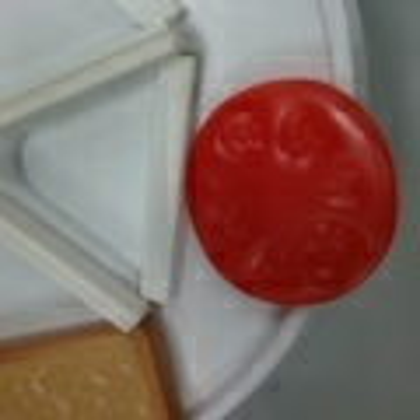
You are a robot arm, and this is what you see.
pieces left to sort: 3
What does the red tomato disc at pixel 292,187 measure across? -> 6.3cm
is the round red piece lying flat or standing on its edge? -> lying flat
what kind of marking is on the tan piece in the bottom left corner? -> it has small, pale raised flecks scattered over its surface.
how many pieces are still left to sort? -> 3 pieces
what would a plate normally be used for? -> a plate is normally used for holding or serving food.
